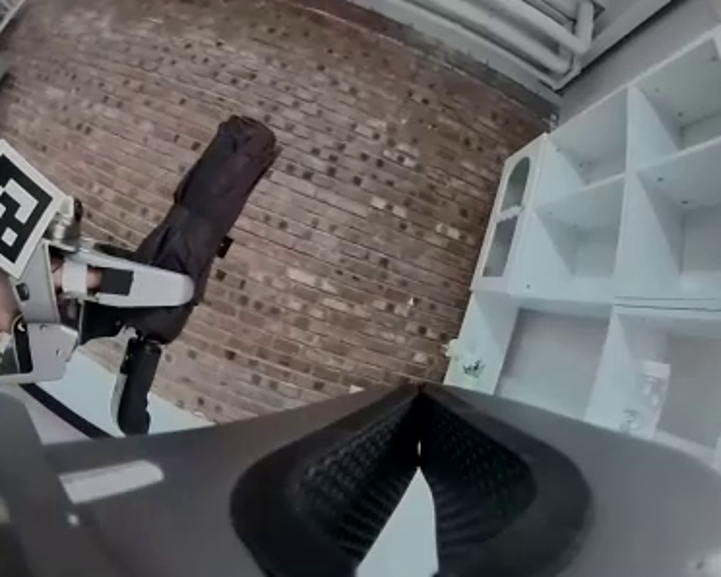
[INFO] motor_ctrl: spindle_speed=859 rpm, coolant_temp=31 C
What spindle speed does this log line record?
The log line records a spindle speed of 859 rpm.

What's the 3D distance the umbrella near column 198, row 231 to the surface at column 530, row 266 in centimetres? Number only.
90.3

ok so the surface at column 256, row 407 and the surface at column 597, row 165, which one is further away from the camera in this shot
surface at column 256, row 407

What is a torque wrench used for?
A torque wrench is used to tighten a nut or bolt to a specific torque.

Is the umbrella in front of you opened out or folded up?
Folded up

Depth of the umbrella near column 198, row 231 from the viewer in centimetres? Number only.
25.5

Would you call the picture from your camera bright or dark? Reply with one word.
Bright

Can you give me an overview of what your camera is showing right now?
A gripper on the left is holding a folded black umbrella in front of a brown brick-patterned surface. White shelving with square compartments stands on the right, and white pipes run along the top. Dark, textured gripper fingers fill the bottom of the view.

